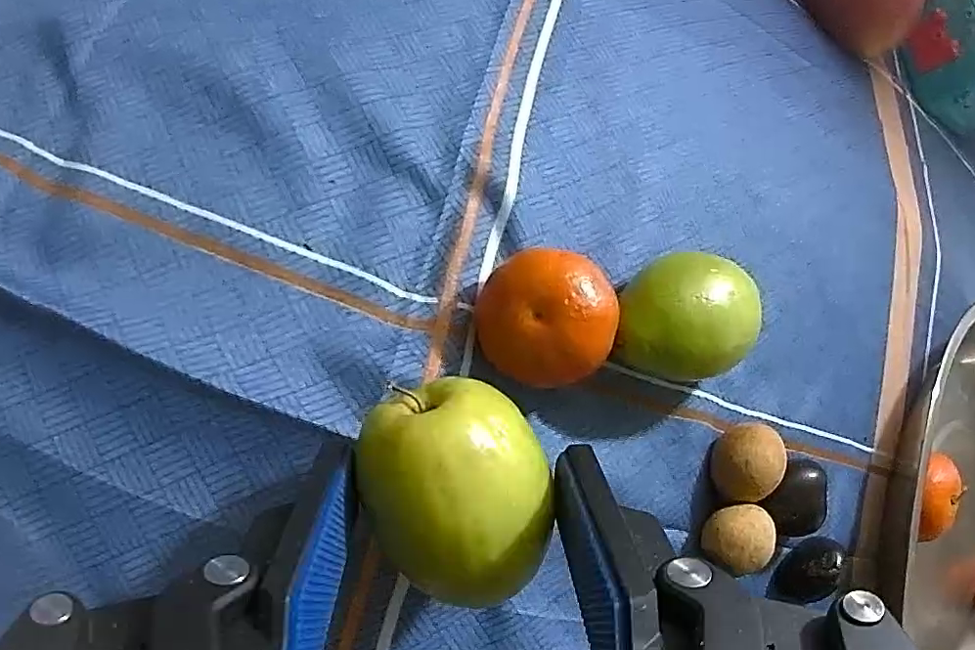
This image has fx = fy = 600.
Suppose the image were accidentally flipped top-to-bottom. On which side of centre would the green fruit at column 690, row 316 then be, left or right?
right
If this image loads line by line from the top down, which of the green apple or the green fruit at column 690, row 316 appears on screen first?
the green fruit
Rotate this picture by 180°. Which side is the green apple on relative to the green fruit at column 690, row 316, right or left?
right
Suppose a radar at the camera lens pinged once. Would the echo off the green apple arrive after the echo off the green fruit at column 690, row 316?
no
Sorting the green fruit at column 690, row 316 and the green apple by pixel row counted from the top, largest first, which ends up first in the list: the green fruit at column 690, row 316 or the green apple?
the green apple
